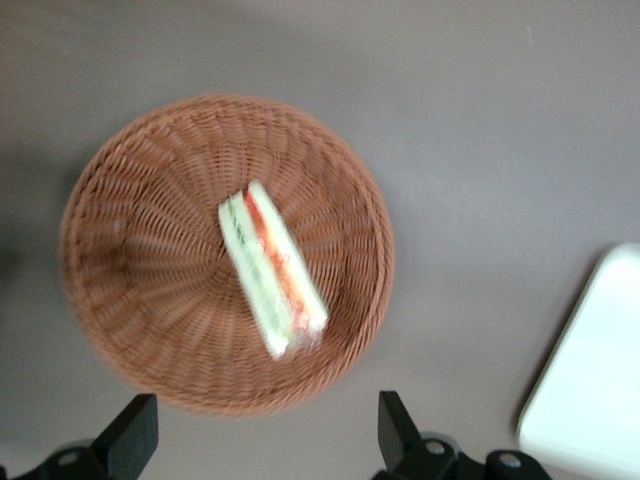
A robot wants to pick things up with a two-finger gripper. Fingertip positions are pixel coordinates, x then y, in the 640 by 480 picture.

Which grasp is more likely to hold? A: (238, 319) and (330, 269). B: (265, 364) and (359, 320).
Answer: A

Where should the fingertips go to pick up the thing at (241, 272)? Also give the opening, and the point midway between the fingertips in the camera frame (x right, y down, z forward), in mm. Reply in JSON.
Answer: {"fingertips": [[241, 307], [318, 265]], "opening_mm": 72, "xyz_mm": [-34, 34, 313]}

